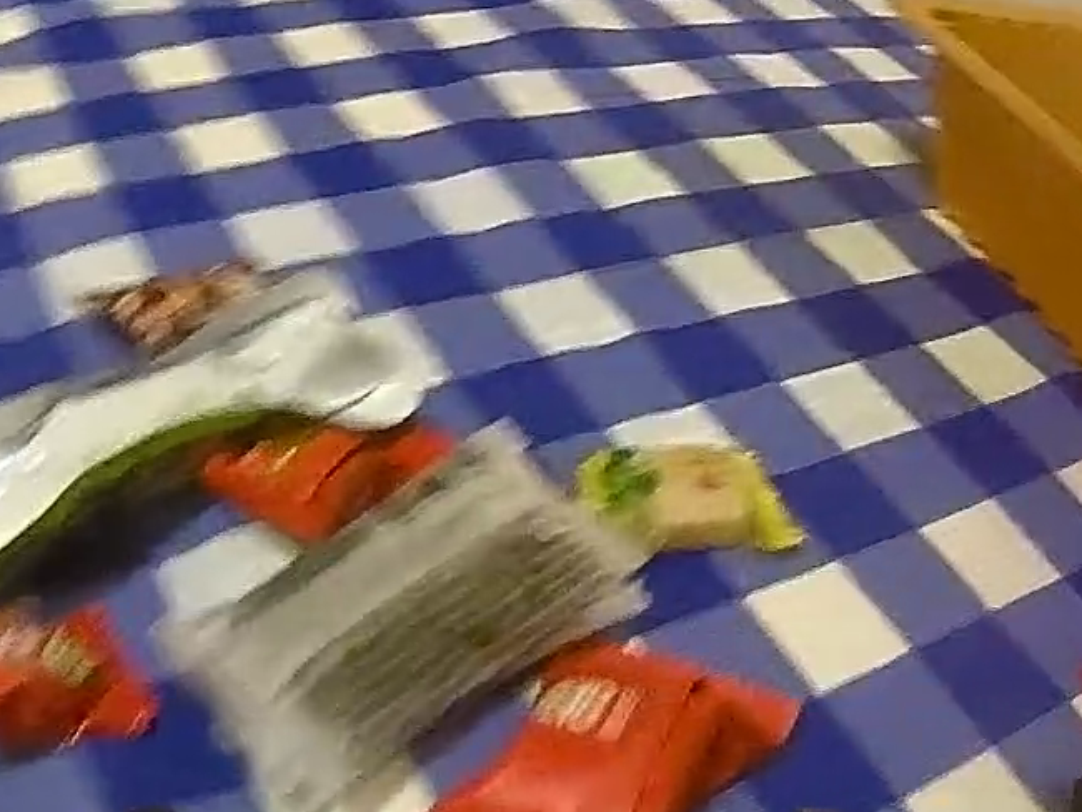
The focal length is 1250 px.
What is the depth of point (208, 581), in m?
0.247
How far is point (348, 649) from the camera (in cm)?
21.4
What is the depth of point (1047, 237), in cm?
33.5
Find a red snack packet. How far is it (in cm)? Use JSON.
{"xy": [37, 686], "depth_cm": 20.8}
